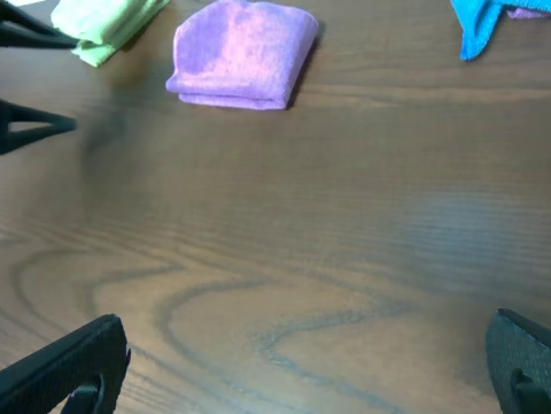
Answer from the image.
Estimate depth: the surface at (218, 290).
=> About 30.5 centimeters.
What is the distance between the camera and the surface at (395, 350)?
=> About 23.3 centimeters.
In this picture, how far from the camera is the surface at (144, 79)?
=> About 51.4 centimeters.
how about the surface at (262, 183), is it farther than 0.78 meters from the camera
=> No.
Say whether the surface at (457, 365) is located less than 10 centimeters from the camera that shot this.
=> No.
